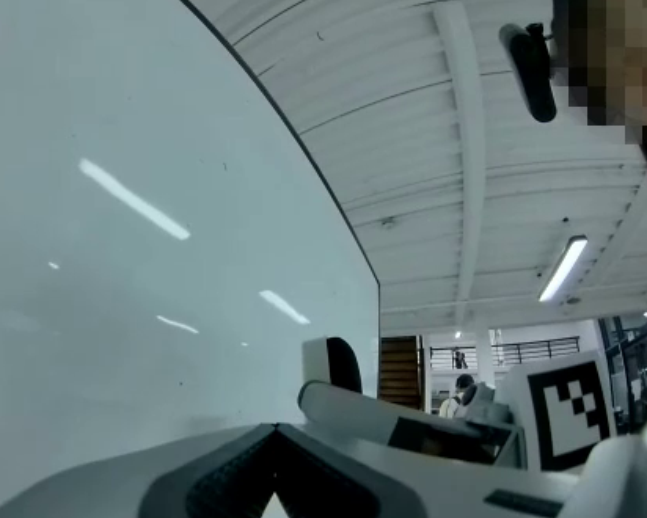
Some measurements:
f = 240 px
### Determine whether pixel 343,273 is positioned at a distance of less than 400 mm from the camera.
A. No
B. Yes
A

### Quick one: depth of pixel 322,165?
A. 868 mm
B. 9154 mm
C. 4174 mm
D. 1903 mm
D

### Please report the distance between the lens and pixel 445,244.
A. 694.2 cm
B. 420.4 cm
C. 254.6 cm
C

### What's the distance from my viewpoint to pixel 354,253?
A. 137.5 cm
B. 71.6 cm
B

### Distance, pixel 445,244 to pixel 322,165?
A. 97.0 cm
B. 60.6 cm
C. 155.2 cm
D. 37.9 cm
C

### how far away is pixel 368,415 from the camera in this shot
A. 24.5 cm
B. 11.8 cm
B

